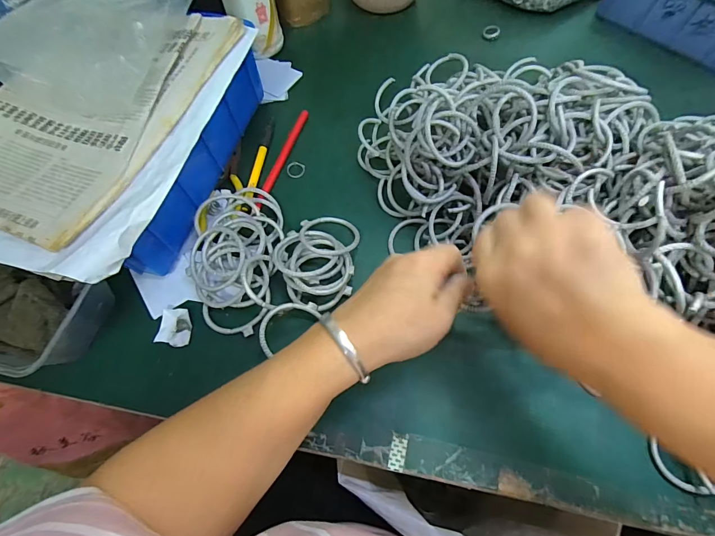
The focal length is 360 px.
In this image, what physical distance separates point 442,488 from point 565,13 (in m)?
0.800

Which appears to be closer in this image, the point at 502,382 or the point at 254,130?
the point at 502,382

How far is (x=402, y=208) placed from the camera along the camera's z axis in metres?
0.396

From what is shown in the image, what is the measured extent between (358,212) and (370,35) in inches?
11.61

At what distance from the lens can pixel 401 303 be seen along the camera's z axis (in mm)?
230

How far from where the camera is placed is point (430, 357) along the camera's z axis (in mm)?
327

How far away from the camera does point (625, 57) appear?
51.3cm

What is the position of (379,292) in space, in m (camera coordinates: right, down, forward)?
(0.014, 0.016, 0.236)

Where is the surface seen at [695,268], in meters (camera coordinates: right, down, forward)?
(0.263, 0.000, 0.283)

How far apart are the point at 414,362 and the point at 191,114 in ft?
0.968

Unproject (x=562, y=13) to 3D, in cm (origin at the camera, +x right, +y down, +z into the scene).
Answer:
(30.0, -37.2, 53.2)

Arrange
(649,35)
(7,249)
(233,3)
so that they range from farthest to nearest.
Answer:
(649,35) → (233,3) → (7,249)

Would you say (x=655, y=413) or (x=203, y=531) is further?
(x=203, y=531)

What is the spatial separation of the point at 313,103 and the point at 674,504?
526 millimetres

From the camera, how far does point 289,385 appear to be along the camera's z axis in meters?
0.219

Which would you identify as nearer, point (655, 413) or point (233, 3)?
point (655, 413)

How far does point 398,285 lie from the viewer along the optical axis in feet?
0.773

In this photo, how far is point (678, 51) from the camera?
494mm

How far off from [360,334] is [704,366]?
0.164m

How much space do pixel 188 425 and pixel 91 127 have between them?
11.12 inches

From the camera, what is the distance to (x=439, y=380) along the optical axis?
1.052 feet

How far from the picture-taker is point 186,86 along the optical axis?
1.091 ft

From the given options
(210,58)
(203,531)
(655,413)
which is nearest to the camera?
(655,413)
